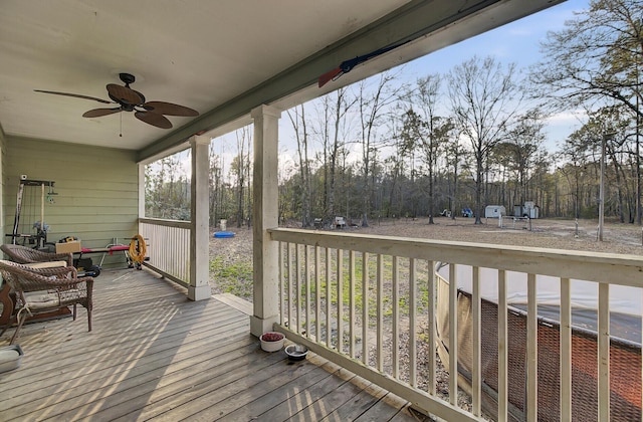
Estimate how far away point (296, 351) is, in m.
2.355
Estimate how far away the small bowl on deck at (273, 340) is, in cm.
252.1
